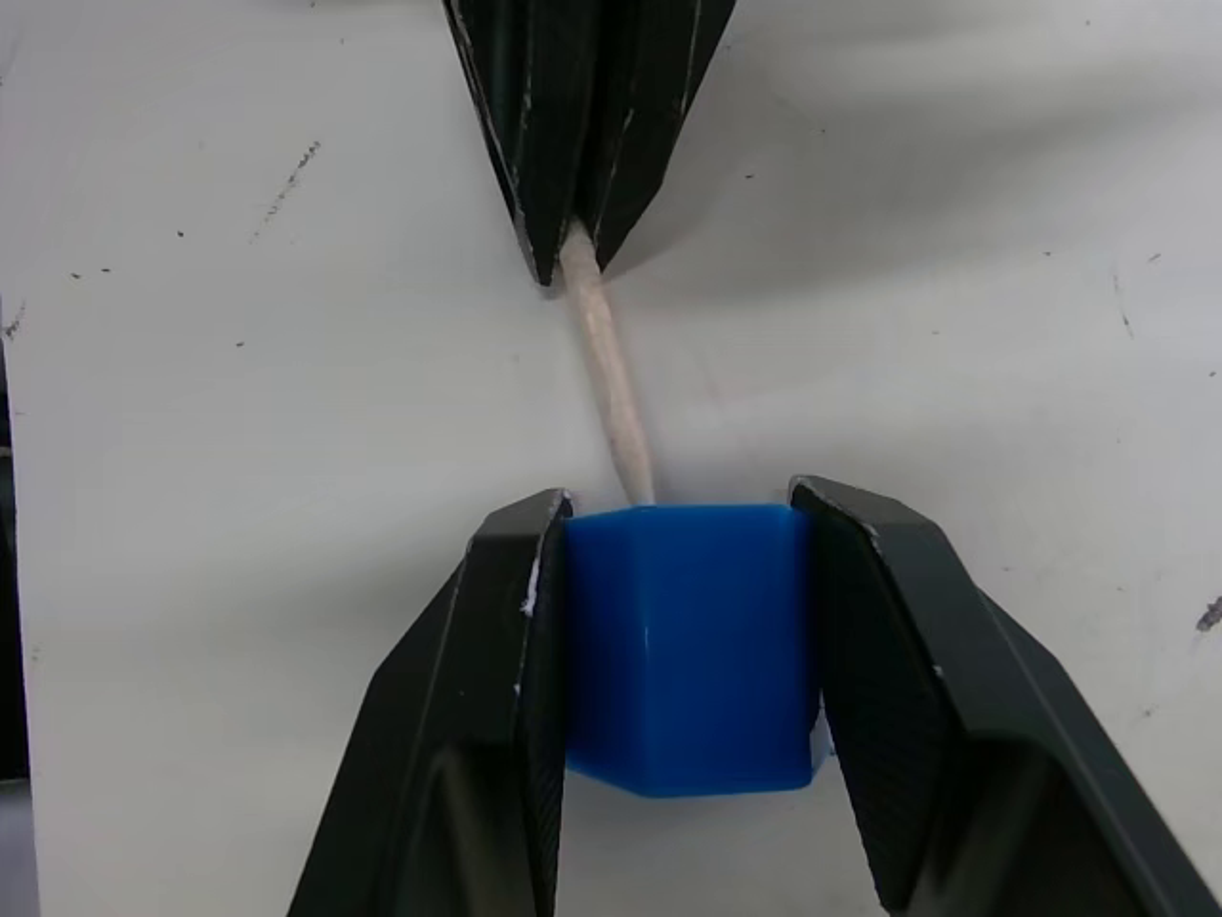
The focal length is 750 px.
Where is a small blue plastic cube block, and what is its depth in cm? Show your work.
Pixel: (684, 616)
Edges: (685, 506), (689, 793)
Apparent size = sqrt((689 - 685)^2 + (793 - 506)^2) = 287 px
True size ≈ 2.9 cm
Depth = focal length * true size / apparent size = 750 * 2.9 / 287 = 7.6 cm
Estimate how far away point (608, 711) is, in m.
0.078
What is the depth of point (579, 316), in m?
0.108
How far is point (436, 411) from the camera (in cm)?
10.6
